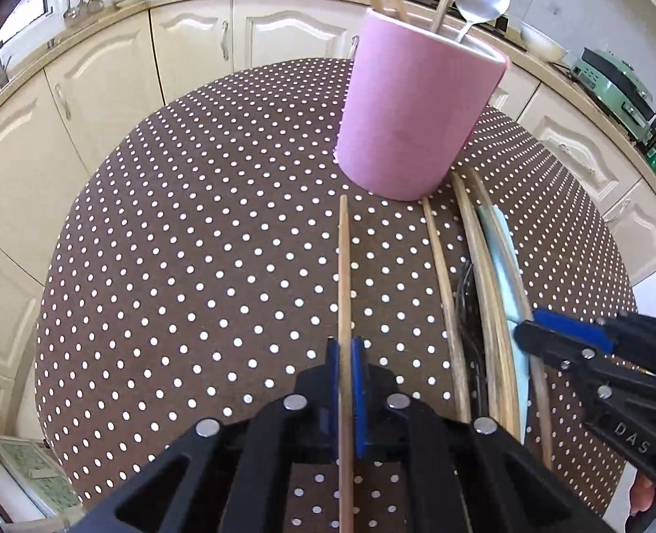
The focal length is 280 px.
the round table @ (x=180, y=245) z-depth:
14.1 cm
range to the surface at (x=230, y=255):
14.2 cm
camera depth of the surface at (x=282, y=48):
58.9 cm
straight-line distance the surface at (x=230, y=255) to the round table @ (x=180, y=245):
3.2 cm
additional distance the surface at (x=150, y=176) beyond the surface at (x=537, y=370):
4.4 cm
